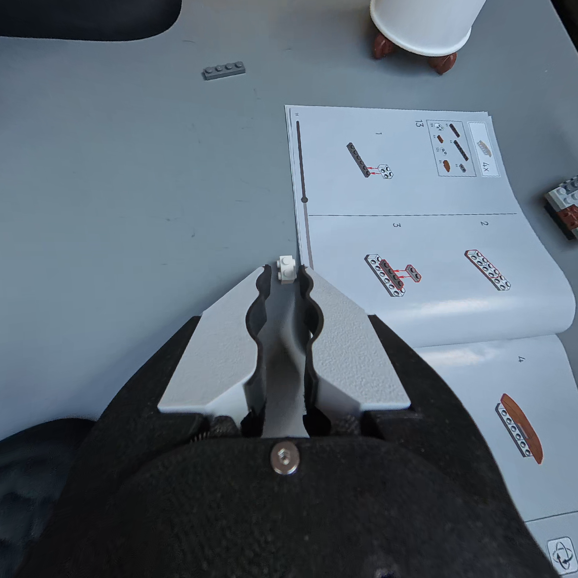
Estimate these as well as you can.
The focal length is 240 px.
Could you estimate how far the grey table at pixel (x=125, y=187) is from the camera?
6.4 inches

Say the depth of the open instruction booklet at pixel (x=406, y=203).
7.2 inches

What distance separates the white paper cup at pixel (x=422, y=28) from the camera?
7.3 inches

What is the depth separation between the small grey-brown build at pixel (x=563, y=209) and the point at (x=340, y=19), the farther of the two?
1.6 inches

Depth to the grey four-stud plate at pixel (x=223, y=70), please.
7.5 inches

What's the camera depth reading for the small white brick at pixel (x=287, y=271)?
5.9 inches

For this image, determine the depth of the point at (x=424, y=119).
8.0 inches

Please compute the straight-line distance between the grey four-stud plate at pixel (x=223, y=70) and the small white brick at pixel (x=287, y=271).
6.8 inches

